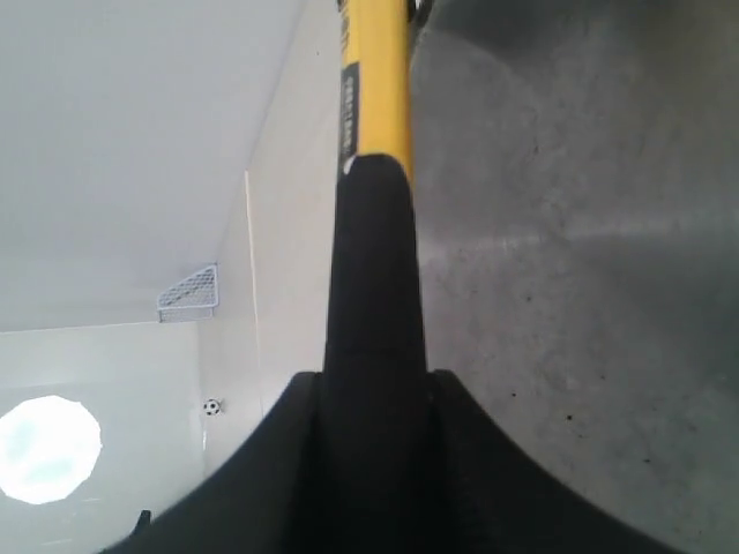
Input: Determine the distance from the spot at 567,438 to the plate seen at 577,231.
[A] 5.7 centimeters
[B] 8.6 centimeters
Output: [A]
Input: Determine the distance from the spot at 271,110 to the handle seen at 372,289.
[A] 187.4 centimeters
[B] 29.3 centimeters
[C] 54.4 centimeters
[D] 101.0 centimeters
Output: [C]
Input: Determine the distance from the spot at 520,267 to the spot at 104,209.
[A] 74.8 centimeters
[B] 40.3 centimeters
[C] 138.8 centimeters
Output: [A]
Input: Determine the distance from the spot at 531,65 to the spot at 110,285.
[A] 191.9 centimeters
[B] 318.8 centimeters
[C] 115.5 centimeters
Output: [C]
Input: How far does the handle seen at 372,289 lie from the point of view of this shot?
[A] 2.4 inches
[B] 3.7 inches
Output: [B]
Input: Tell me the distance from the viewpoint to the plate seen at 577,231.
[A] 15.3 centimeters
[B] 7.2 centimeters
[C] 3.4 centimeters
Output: [A]
